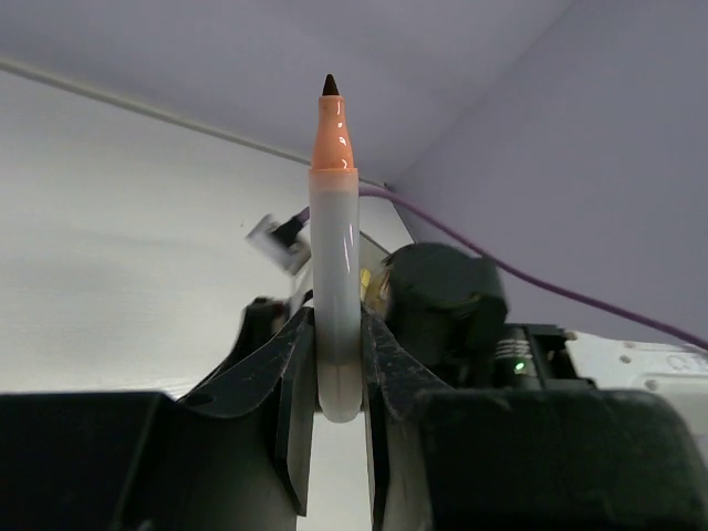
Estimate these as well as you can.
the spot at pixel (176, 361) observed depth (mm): 432
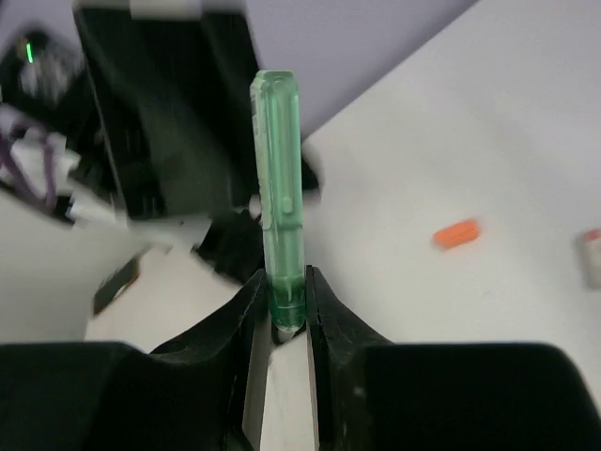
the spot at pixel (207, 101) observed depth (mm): 168
